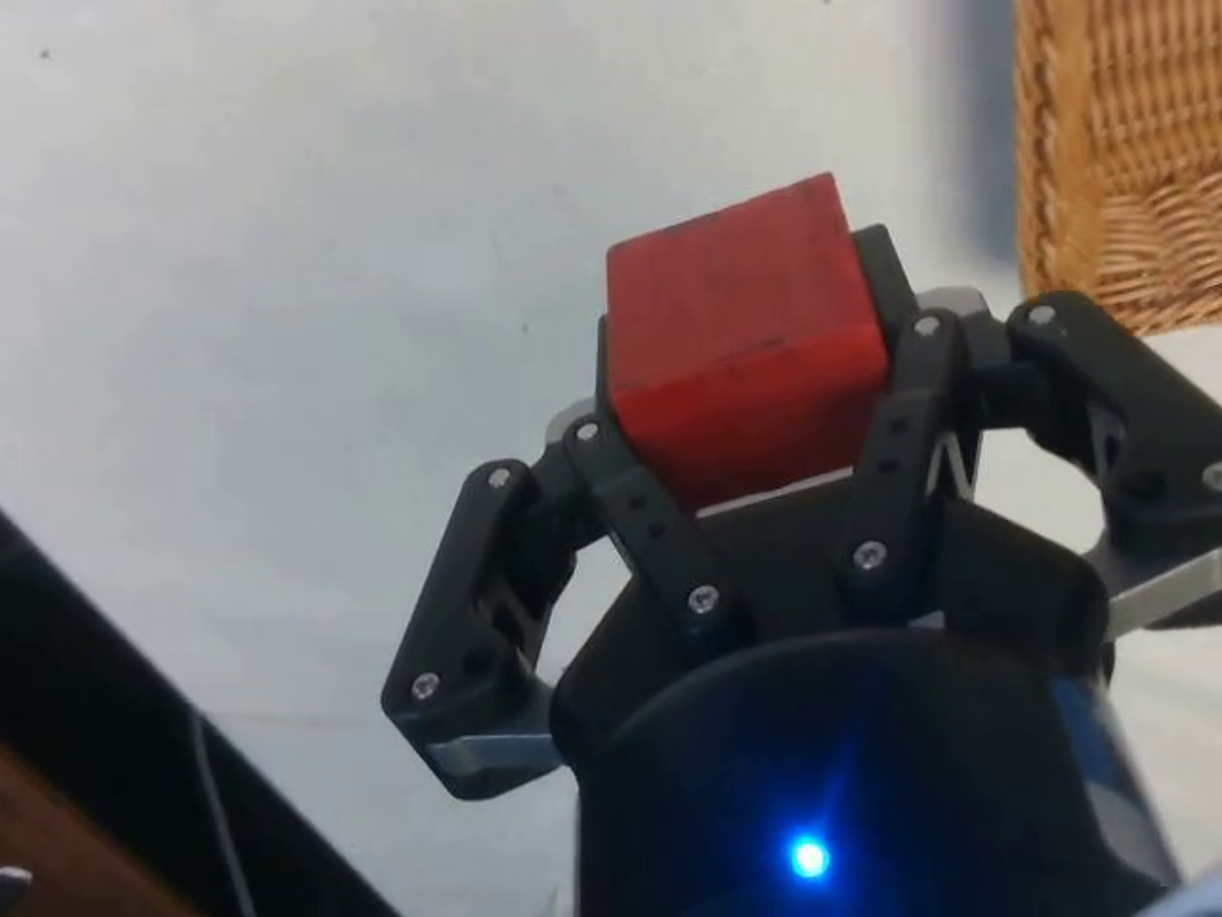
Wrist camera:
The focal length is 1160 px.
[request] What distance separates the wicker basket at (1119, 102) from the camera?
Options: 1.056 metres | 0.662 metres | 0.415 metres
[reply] 0.415 metres
